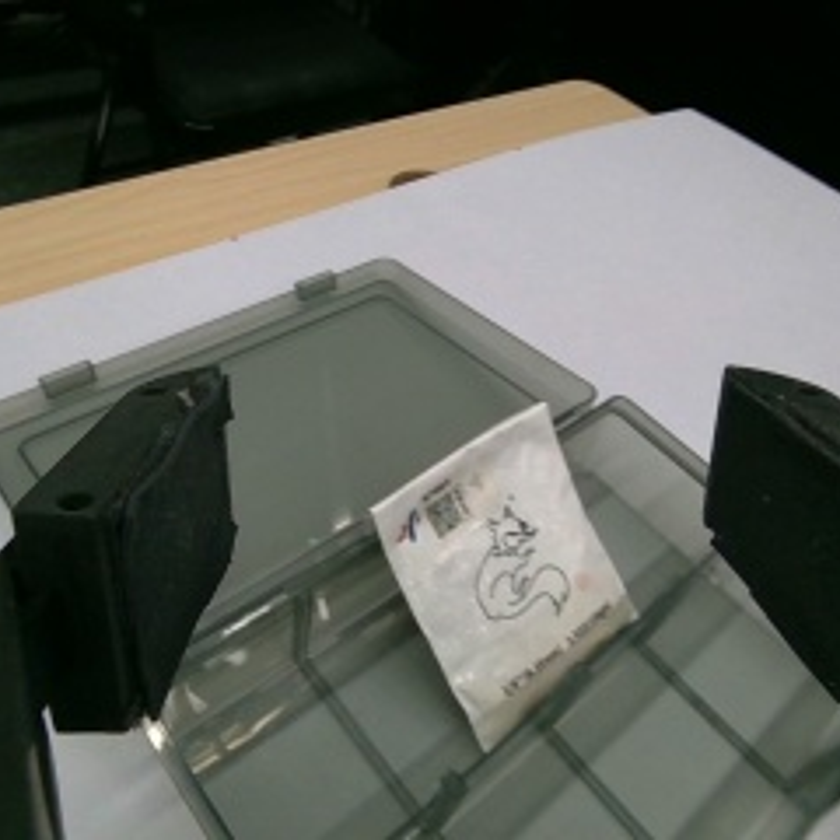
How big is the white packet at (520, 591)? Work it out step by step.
Actual span ≈ 7.8 cm
Edges: (453, 456), (562, 675)
Span in pixels = √((562 − 453)² + (675 − 456)²) = 245 px
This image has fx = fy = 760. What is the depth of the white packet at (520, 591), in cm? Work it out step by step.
Distance from the camera = focal length × actual span / span in pixels = 760 × 7.8 / 245 = 24.2 cm
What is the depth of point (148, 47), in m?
0.892
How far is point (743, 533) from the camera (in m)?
0.102
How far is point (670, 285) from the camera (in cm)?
41.1
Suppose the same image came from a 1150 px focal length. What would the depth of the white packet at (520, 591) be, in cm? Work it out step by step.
Distance from the camera = focal length × actual span / span in pixels = 1150 × 7.8 / 245 = 36.6 cm
